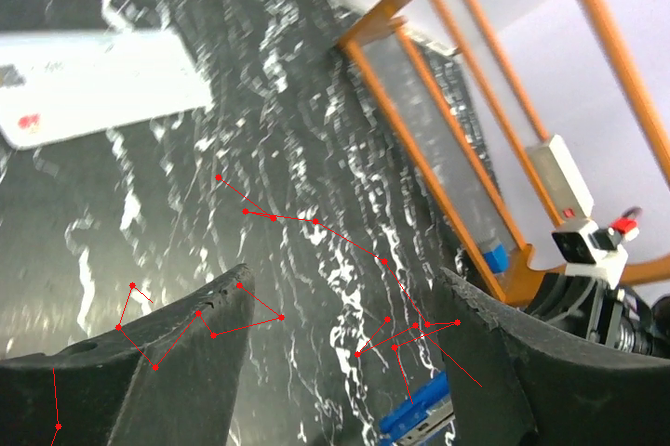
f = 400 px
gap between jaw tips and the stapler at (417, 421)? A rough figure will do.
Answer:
0.30 metres
